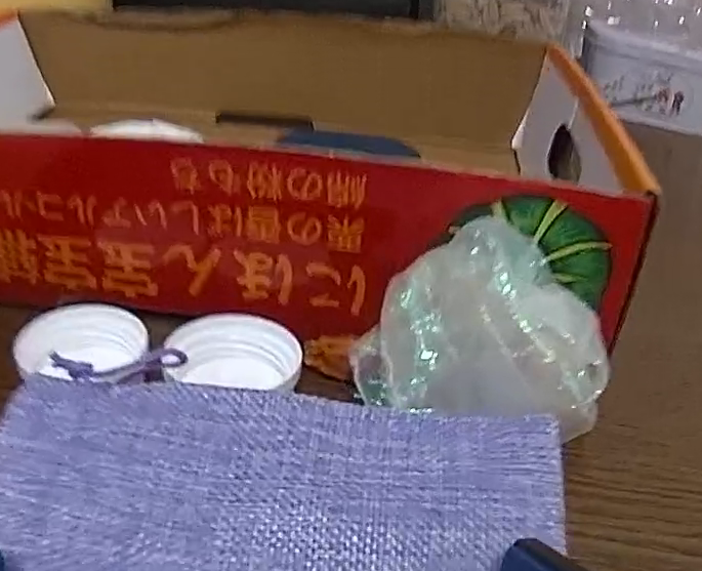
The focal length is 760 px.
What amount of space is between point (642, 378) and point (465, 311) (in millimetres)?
107

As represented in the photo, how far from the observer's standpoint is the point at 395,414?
0.608 feet

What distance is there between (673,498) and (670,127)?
16.46 inches

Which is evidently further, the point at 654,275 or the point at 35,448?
the point at 654,275

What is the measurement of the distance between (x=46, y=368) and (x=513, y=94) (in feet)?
1.027

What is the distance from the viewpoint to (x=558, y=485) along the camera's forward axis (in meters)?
0.170

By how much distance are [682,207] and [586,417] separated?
0.880 ft

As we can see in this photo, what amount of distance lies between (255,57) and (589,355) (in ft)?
1.004

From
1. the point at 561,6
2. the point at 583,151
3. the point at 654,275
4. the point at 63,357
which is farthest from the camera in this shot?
the point at 561,6

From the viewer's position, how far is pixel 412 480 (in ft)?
0.561

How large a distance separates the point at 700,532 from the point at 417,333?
103mm

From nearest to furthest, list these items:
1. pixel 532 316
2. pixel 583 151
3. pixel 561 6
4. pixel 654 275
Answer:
pixel 532 316 → pixel 583 151 → pixel 654 275 → pixel 561 6

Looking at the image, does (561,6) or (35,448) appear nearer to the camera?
(35,448)

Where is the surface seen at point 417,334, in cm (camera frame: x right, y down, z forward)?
(1.7, 1.3, 19.7)

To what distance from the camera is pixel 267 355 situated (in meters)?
0.223

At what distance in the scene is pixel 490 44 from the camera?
1.351 ft

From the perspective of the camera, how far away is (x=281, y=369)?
21.9 cm

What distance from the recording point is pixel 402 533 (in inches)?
6.33

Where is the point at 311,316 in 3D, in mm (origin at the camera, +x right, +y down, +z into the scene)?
(-13, 10, 247)

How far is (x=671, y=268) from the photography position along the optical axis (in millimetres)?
343

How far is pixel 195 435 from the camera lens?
0.579 ft

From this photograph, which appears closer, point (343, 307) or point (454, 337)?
point (454, 337)

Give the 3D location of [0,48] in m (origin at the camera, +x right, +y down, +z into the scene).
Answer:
(-0.202, -0.145, 0.403)
